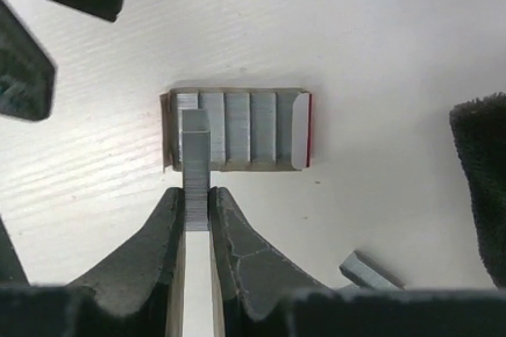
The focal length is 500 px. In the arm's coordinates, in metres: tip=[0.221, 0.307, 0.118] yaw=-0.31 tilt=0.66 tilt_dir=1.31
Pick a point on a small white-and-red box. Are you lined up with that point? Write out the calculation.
Small white-and-red box: at (235, 129)
Where the gripper would land if it went straight down: (207, 124)
Error right in the picture ≈ 0.015 m
Error up in the picture ≈ -0.003 m
Picture right, in the arm's axes = (cos(yaw), sin(yaw)) = (cos(-0.31), sin(-0.31)) = (0.952, -0.305)
Picture up, in the arm's axes = (-sin(yaw), cos(yaw)) = (0.305, 0.952)
Move = error right × picture right + error up × picture up = 0.015 × (0.952, -0.305) + (-0.003) × (0.305, 0.952) = (0.013, -0.007) m
Goal = tip + move = (0.221, 0.307) + (0.013, -0.007) = (0.234, 0.300) m
Length of the move = √(0.013² + (-0.007)²) = 0.015 m
Lined up (within 0.02 m)? 0.015 < 0.02, so yes
